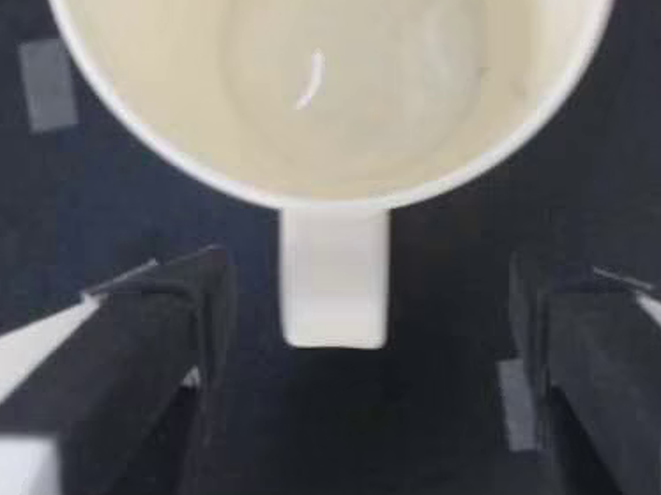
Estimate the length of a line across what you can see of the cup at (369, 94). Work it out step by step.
True size ≈ 6.2 cm
Endpoints: (98, 94), (568, 94)
Apparent size = 568 − 98 = 470 px
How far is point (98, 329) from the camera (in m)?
0.094
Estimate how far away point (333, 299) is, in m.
0.165
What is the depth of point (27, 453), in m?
0.068
